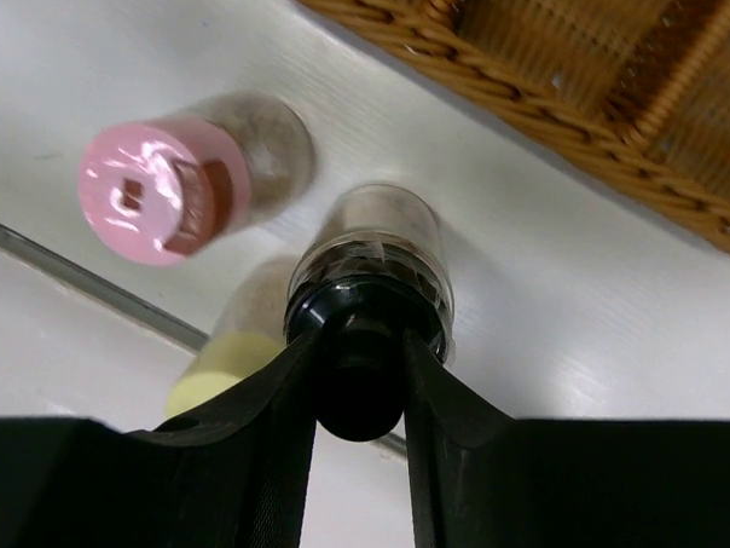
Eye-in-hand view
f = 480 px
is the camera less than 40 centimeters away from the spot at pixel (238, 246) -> yes
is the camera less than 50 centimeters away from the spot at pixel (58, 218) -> yes
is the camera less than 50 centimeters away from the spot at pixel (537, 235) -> yes
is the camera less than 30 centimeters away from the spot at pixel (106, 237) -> yes
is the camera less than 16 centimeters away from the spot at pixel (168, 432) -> yes
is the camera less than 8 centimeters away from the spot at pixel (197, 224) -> no
